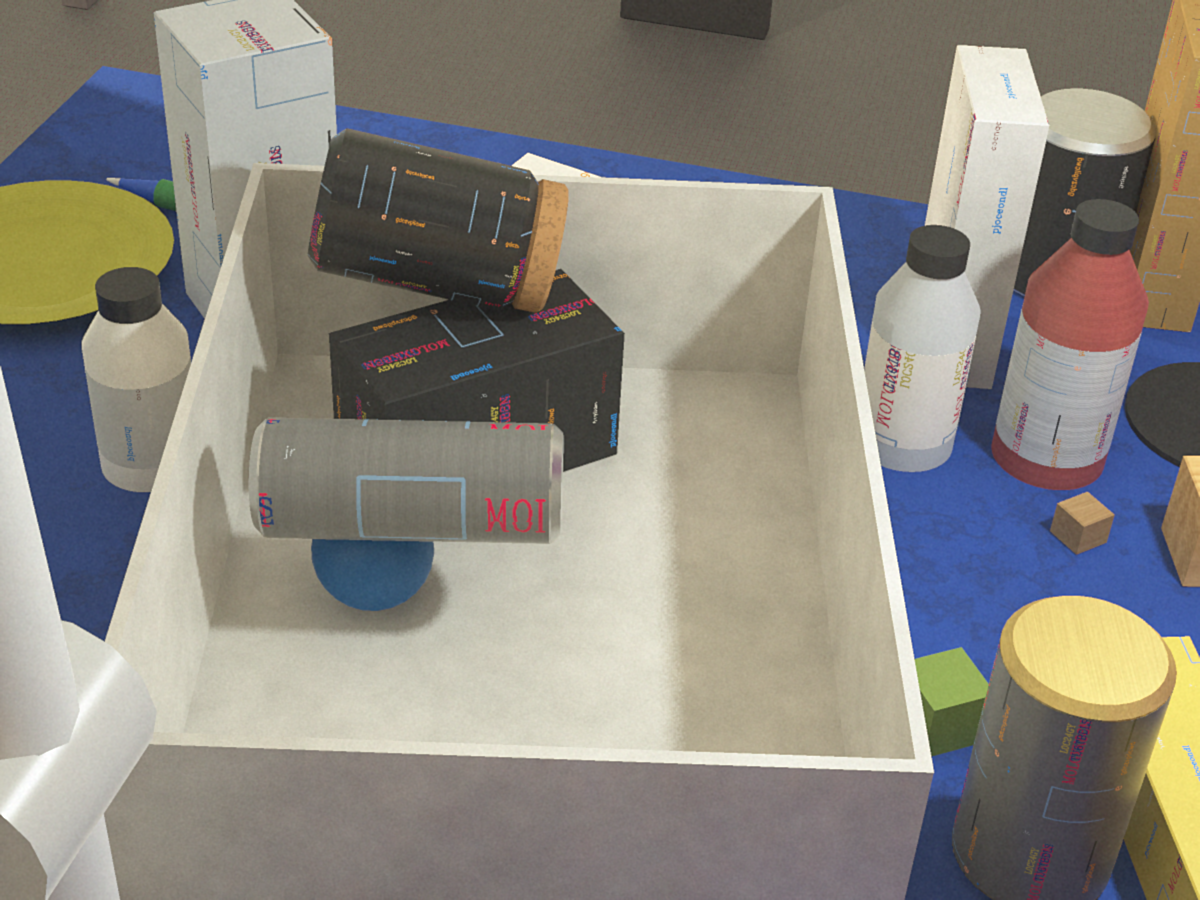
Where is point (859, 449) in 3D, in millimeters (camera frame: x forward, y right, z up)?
(802, 113, 0)

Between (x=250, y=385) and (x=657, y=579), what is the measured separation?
231mm

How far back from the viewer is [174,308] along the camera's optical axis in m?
1.057

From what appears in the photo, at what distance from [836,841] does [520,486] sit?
210 millimetres

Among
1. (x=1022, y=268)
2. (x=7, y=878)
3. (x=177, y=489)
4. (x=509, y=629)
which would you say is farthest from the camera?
(x=1022, y=268)

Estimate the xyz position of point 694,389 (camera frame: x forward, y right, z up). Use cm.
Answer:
(101.3, 5.2, 3.3)

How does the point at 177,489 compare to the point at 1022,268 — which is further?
the point at 1022,268

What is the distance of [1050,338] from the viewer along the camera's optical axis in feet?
2.993

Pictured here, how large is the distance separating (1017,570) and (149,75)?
27.86 inches

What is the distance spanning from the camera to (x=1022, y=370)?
937mm

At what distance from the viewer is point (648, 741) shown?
31.86 inches

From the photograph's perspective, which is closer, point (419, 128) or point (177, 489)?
point (177, 489)

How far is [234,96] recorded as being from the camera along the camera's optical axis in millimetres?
935

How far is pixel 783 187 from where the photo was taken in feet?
3.140

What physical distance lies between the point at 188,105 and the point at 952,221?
15.87 inches

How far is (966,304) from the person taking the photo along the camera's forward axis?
3.014 ft

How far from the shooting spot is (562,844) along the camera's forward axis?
0.673 meters

